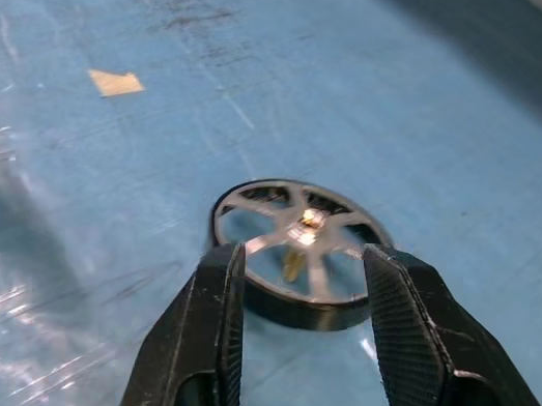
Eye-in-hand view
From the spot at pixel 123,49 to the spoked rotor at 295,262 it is 19.2 cm.
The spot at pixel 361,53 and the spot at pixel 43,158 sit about 25.1 cm from each other.
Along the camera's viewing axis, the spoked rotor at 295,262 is 18.3 cm out.
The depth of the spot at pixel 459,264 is 22.8 cm.
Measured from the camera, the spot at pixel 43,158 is 20.4 cm away.
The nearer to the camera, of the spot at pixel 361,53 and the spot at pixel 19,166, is the spot at pixel 19,166.
